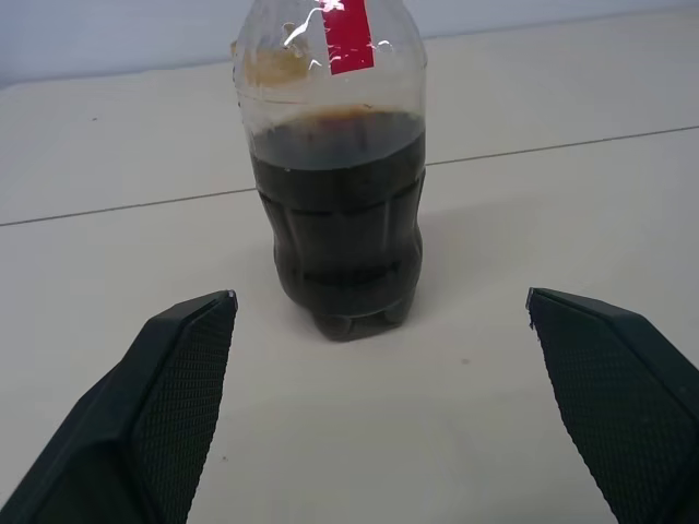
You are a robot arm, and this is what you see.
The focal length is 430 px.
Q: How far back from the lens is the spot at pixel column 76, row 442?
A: Somewhere near 5.6 centimetres.
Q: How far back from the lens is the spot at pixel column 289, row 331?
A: Somewhere near 20.0 centimetres.
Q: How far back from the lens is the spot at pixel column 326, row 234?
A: Somewhere near 15.8 centimetres.
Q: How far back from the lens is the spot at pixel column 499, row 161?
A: Somewhere near 28.9 centimetres.
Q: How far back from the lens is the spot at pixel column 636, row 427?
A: Somewhere near 6.6 centimetres.
